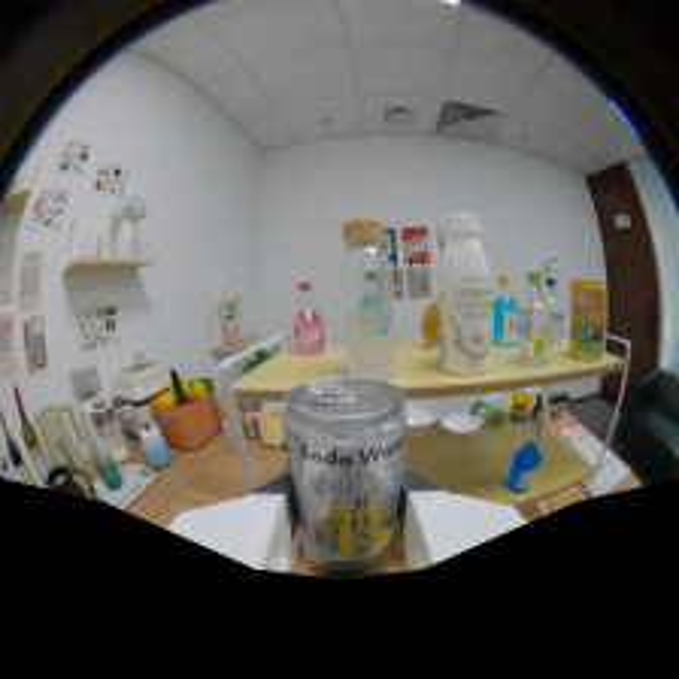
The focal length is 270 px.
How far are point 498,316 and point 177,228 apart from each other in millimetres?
1332

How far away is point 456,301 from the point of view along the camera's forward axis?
0.694 ft

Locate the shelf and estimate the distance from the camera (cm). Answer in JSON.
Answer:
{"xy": [425, 380], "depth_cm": 22.1}

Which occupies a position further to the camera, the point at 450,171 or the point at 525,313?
the point at 450,171

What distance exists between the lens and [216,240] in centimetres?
139.5

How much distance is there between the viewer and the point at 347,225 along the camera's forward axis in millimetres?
217

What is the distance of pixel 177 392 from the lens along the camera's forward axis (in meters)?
0.611

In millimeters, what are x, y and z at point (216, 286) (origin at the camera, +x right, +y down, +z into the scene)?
(-726, -325, 1425)

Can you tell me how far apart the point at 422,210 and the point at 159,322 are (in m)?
1.931

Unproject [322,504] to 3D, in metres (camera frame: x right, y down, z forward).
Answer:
(-0.007, 0.066, 0.092)

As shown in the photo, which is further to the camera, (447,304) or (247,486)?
(247,486)

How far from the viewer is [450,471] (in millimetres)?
319

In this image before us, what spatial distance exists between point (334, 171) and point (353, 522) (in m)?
2.313

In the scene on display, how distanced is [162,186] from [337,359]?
121.5 cm

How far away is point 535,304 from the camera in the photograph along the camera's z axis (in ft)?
0.687

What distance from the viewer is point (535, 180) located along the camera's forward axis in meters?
1.580

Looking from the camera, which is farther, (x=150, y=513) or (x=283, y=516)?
(x=150, y=513)

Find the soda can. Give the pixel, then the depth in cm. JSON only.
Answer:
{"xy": [347, 474], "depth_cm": 8.8}

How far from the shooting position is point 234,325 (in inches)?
56.18
